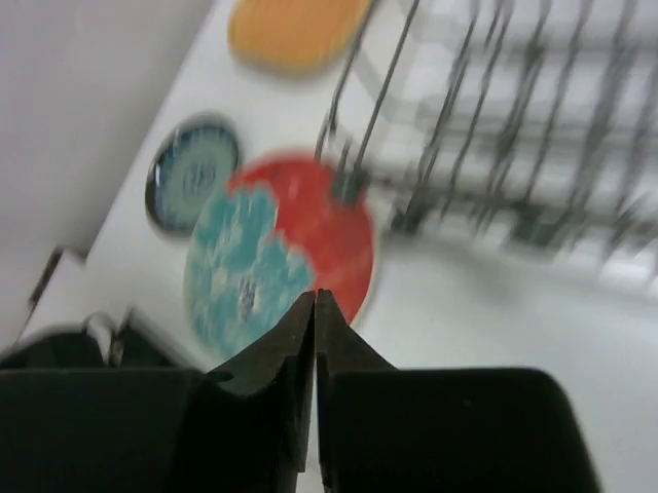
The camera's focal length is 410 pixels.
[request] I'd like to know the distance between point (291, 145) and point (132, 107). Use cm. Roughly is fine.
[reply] Close to 30 cm.
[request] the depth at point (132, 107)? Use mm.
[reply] Close to 578 mm.
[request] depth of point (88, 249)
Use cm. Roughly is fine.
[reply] Depth: 61 cm.
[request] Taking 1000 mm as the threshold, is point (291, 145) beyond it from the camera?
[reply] No.
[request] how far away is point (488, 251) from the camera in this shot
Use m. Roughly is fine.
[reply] Maybe 0.30 m.
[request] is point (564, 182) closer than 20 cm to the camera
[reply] No.
